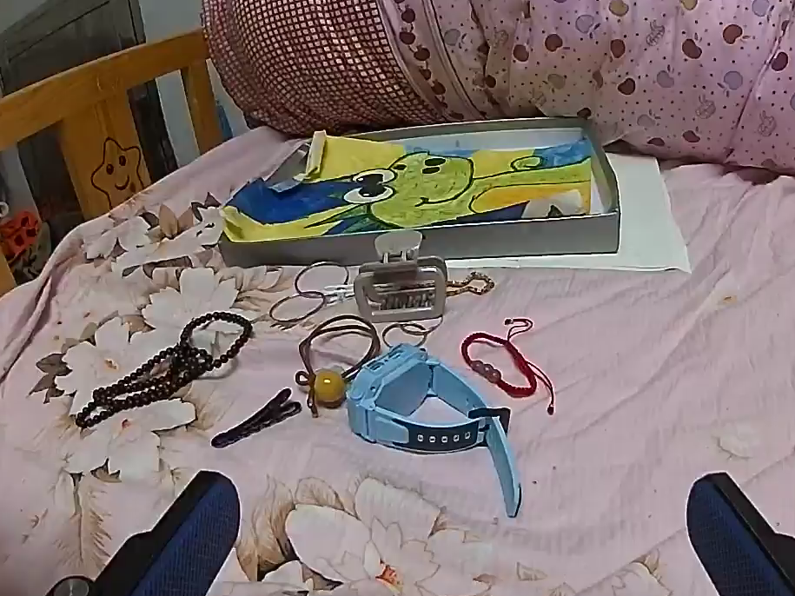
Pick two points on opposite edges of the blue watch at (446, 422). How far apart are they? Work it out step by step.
Actual size ≈ 8.8 cm
Opposite edges: (356, 374), (513, 457)
Apparent size = √((513 − 356)² + (457 − 374)²) = 178 px
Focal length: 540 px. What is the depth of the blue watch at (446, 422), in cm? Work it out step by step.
Distance from the camera = focal length × actual size ÷ apparent size = 540 × 8.8 ÷ 178 = 26.7 cm
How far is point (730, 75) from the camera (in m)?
0.424
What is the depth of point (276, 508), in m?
0.236
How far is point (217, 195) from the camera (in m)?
0.607
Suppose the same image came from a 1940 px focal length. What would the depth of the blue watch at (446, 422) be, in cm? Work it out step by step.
Distance from the camera = focal length × actual size ÷ apparent size = 1940 × 8.8 ÷ 178 = 95.9 cm
